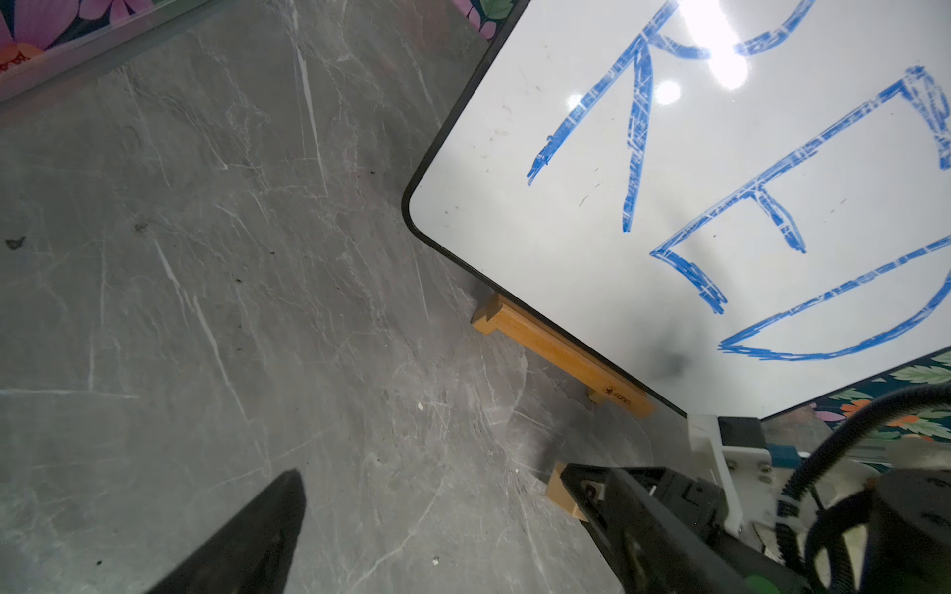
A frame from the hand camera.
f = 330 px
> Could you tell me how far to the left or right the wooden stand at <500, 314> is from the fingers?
Roughly 1.2 in to the right.
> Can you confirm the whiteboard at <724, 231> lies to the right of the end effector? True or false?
true
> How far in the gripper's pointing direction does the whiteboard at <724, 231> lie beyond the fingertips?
6.1 in from the fingertips.
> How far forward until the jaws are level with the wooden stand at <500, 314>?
6.4 in forward.
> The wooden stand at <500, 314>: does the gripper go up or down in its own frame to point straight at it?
Move the gripper down.
